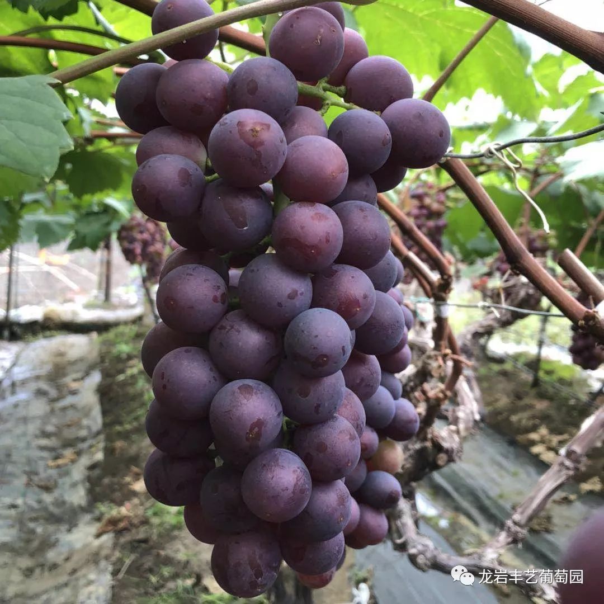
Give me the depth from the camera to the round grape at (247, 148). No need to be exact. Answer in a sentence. It's 21 cm away.
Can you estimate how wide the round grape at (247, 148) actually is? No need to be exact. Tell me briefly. Looks like 2 cm.
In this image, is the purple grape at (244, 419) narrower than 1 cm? nope
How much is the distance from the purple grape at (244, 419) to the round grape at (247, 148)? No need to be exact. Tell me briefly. Straight line: 8 cm.
